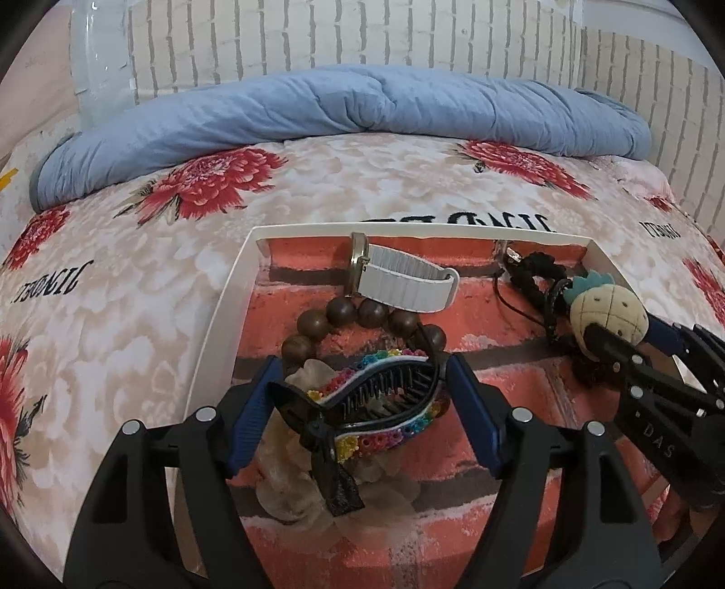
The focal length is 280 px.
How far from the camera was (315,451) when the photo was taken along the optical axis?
0.281 feet

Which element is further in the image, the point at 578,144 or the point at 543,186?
the point at 578,144

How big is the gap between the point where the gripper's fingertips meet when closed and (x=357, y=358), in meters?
0.03

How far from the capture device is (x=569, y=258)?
0.759 feet

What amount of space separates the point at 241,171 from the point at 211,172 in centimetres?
5.6

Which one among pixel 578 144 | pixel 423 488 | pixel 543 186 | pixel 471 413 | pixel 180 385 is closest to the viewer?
pixel 471 413

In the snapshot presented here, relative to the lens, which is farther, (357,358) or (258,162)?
(258,162)

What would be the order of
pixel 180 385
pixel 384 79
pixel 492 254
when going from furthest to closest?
pixel 384 79 > pixel 492 254 > pixel 180 385

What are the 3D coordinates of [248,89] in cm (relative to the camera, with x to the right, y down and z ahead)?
(-22.8, -40.1, 42.5)

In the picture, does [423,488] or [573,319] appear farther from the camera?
[573,319]

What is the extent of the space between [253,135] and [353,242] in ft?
1.44

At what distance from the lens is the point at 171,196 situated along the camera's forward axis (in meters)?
0.33

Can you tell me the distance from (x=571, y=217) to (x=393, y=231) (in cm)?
28.5

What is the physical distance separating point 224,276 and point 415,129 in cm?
48.7

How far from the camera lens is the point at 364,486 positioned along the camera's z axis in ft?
0.35

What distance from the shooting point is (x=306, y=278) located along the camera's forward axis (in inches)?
8.20

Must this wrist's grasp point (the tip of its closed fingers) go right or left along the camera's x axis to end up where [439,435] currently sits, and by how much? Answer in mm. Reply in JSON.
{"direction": "right", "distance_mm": 40}

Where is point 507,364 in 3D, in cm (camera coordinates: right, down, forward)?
(9.2, 4.8, 15.7)

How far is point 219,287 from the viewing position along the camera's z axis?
0.20m

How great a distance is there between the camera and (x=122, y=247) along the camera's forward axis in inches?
9.57

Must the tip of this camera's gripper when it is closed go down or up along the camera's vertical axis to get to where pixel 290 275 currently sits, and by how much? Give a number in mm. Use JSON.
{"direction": "up", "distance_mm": 45}

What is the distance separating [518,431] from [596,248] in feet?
0.86

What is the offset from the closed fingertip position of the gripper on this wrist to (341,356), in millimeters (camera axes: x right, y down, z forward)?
(-12, 5, 32)

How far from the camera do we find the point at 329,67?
20.56 inches

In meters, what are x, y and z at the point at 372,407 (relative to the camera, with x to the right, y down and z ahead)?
(0.004, 0.047, 0.103)

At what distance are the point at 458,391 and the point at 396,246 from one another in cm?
14.2

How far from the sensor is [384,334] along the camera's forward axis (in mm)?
173
